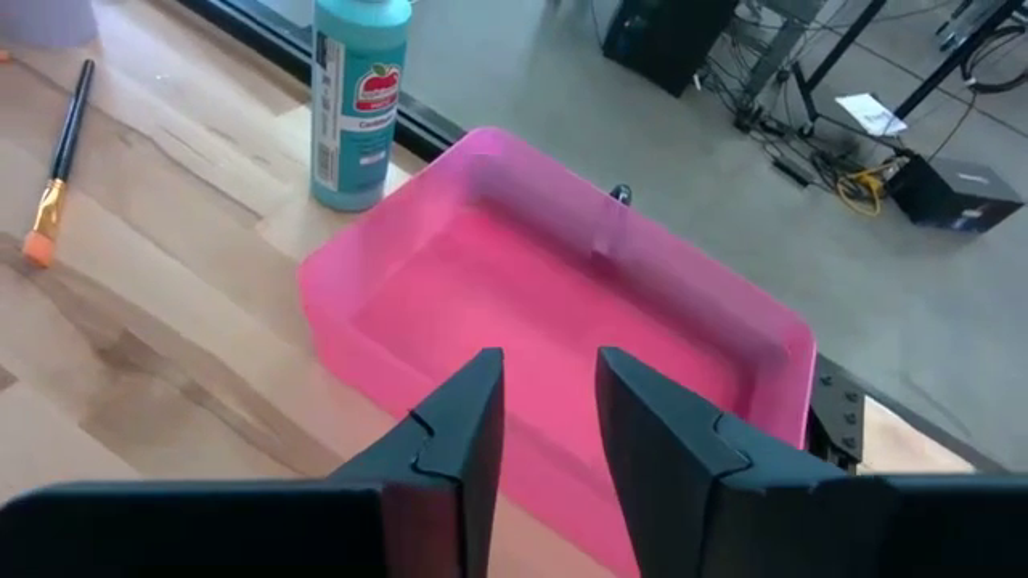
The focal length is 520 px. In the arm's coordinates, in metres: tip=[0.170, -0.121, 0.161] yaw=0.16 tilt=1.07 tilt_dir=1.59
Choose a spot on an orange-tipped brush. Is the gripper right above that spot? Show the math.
Orange-tipped brush: at (37, 249)
Going straight down, the gripper lands at: (438, 557)
Gap right in the picture ≈ -0.226 m
Gap up in the picture ≈ 0.128 m
Picture right, in the arm's axes = (cos(yaw), sin(yaw)) = (cos(0.16), sin(0.16)) = (0.987, 0.159)
Picture up, in the arm's axes = (-sin(yaw), cos(yaw)) = (-0.159, 0.987)
Move = gap right × picture right + gap up × picture up = -0.226 × (0.987, 0.159) + 0.128 × (-0.159, 0.987) = (-0.243, 0.090) m
New position = tip + move = (0.170, -0.121) + (-0.243, 0.090) = (-0.073, -0.031) m
Length of the move = √((-0.243)² + 0.090²) = 0.259 m
Lined up (within 0.02 m)? 0.259 ≥ 0.02, so no
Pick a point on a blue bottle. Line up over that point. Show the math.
Blue bottle: at (358, 24)
Going straight down, the gripper lands at: (438, 557)
Gap right in the picture ≈ -0.079 m
Gap up in the picture ≈ 0.206 m
Picture right, in the arm's axes = (cos(yaw), sin(yaw)) = (cos(0.16), sin(0.16)) = (0.987, 0.159)
Picture up, in the arm's axes = (-sin(yaw), cos(yaw)) = (-0.159, 0.987)
Move = gap right × picture right + gap up × picture up = -0.079 × (0.987, 0.159) + 0.206 × (-0.159, 0.987) = (-0.111, 0.191) m
New position = tip + move = (0.170, -0.121) + (-0.111, 0.191) = (0.059, 0.070) m
Length of the move = √((-0.111)² + 0.191²) = 0.221 m
Lined up before moving (within 0.02 m)? 0.221 ≥ 0.02, so no
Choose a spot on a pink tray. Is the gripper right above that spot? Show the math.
Pink tray: at (501, 257)
Going straight down, the gripper lands at: (438, 557)
Gap right in the picture ≈ 0.027 m
Gap up in the picture ≈ 0.194 m
Picture right, in the arm's axes = (cos(yaw), sin(yaw)) = (cos(0.16), sin(0.16)) = (0.987, 0.159)
Picture up, in the arm's axes = (-sin(yaw), cos(yaw)) = (-0.159, 0.987)
Move = gap right × picture right + gap up × picture up = 0.027 × (0.987, 0.159) + 0.194 × (-0.159, 0.987) = (-0.004, 0.196) m
New position = tip + move = (0.170, -0.121) + (-0.004, 0.196) = (0.166, 0.075) m
Length of the move = √((-0.004)² + 0.196²) = 0.196 m
Lined up (within 0.02 m)? 0.196 ≥ 0.02, so no
